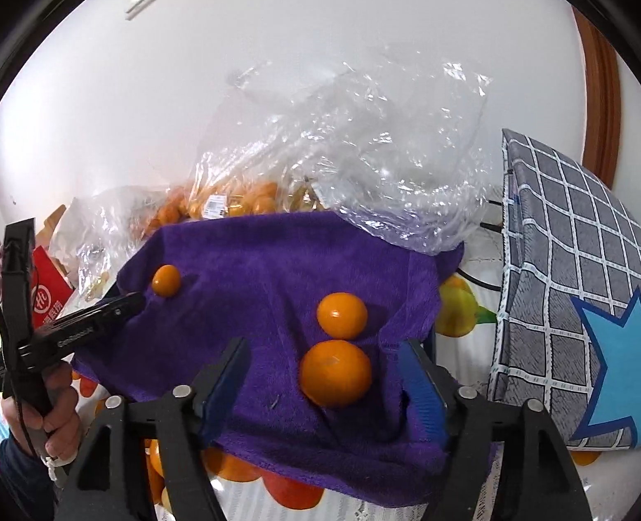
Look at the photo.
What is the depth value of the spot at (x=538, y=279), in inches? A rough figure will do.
5 inches.

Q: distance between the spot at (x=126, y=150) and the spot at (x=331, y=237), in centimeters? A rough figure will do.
56 centimeters.

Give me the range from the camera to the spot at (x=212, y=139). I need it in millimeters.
345 millimeters.

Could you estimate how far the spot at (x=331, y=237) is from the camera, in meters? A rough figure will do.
0.24 meters.

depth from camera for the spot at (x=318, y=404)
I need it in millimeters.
126 millimeters.

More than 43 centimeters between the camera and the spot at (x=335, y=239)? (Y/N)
N.

